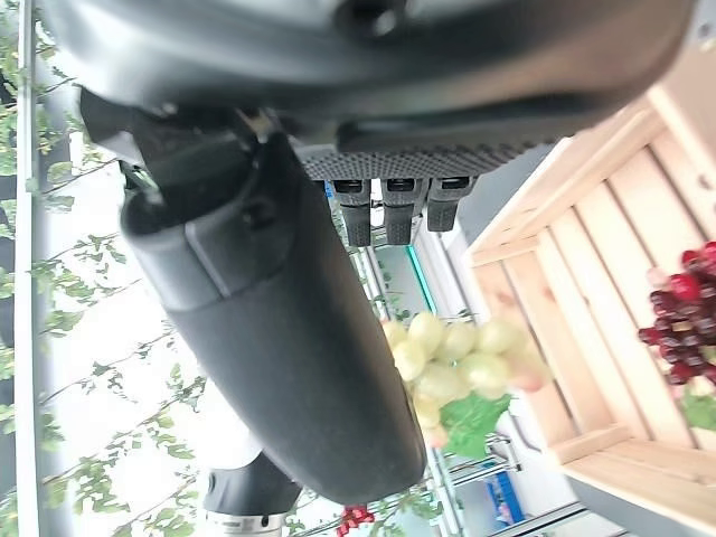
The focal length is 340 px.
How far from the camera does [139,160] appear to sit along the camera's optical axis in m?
0.05

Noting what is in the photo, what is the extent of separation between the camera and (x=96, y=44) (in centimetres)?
4.3

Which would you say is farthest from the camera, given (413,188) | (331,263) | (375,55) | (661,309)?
(661,309)

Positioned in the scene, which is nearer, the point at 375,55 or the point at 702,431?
the point at 375,55

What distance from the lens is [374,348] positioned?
0.08 m

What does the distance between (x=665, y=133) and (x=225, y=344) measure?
0.45 metres

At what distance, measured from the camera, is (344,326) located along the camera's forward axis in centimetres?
7.2

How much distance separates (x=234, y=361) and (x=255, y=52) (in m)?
0.05

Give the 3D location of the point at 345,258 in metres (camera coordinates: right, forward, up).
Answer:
(-0.002, 0.074, 0.004)

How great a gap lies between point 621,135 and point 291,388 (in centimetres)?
39.4

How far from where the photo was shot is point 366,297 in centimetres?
8.0

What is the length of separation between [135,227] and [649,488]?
509 millimetres

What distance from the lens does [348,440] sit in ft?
0.27

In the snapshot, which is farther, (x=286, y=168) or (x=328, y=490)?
(x=328, y=490)

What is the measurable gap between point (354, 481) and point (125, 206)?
0.08 meters

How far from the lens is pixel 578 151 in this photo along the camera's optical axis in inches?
12.81

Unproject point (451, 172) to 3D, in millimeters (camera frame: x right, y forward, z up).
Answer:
(25, 88, 27)

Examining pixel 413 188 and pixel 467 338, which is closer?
pixel 413 188

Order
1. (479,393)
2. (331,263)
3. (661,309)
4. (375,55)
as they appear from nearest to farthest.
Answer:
(375,55) → (331,263) → (479,393) → (661,309)

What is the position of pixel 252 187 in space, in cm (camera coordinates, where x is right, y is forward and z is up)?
(-1.8, 5.8, 1.5)

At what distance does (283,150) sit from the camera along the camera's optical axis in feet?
0.20

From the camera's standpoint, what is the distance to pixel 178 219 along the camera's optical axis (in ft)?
0.19

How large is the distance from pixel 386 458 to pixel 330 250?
0.06 metres
